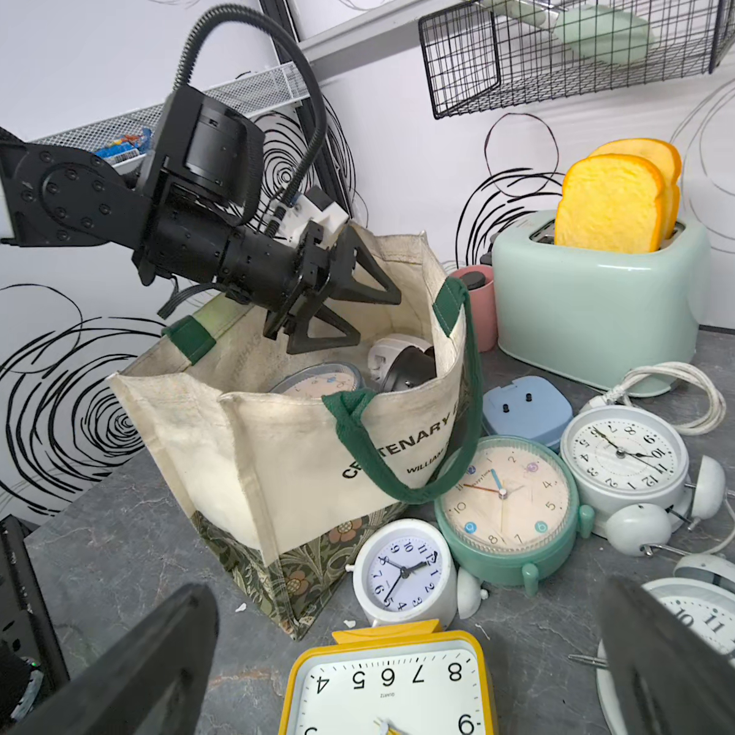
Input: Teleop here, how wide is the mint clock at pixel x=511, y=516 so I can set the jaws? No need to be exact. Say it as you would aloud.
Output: Five inches
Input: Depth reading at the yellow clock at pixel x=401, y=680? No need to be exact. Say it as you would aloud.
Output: Twelve inches
